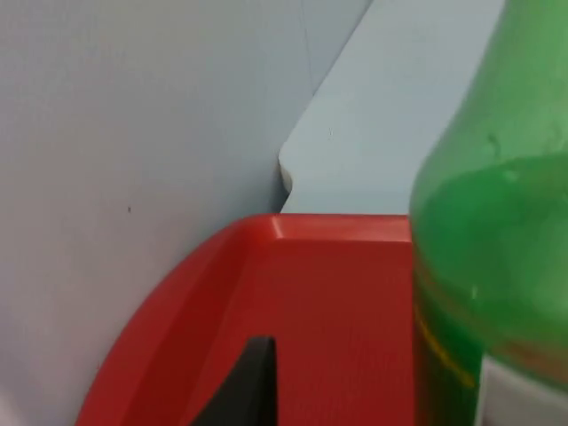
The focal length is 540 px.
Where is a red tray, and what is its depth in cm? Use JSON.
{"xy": [320, 283], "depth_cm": 30.9}
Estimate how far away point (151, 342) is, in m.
0.256
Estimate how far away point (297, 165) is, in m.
0.421
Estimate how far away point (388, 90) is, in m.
0.502
